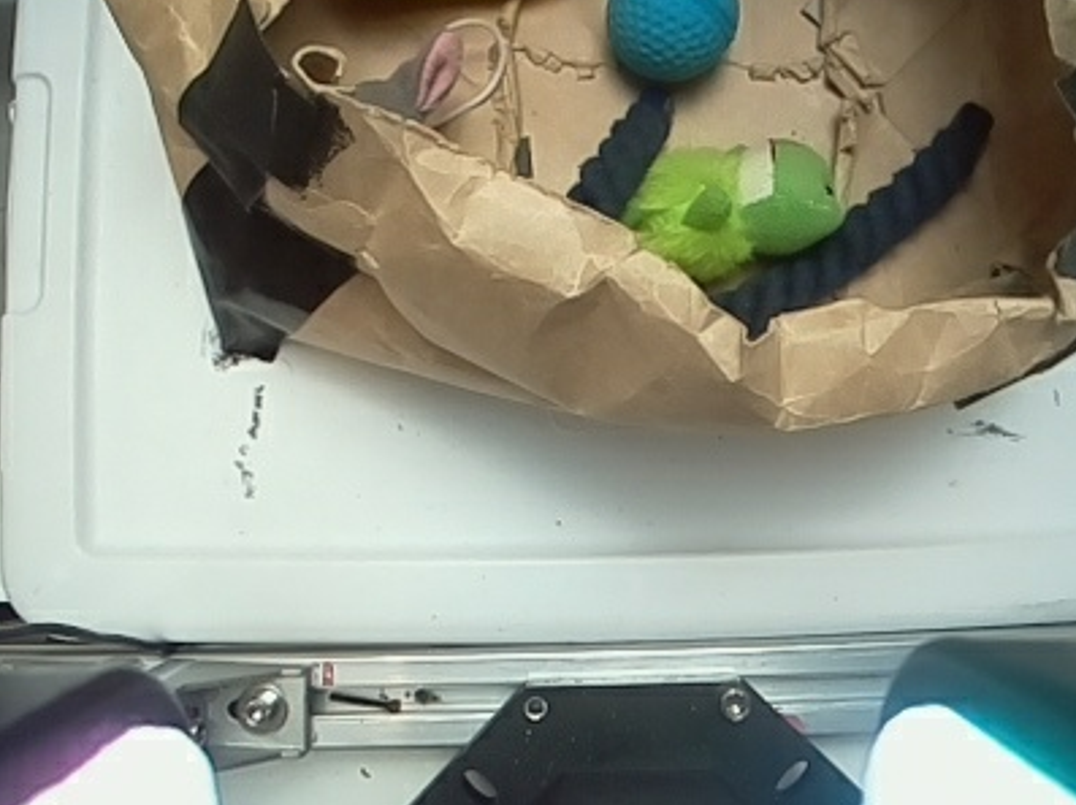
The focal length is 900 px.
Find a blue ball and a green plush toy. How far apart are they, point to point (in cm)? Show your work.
Blue ball: at (670, 9), depth ≈ 26.5 cm
Green plush toy: at (733, 212), depth ≈ 26.3 cm
Difference in the image plane ≈ 6.4 cm
Depth difference = 26.5 − 26.3 = 0.2 cm
Total distance = √(difference in the image plane² + depth difference²) = √(6.4² + 0.2²) = 6.4 cm
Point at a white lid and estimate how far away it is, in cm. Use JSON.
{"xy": [584, 529], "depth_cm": 28.5}
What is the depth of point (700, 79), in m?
0.30
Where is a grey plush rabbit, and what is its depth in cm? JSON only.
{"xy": [416, 79], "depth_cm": 28.5}
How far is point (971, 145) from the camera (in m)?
0.28
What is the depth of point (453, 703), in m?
0.28
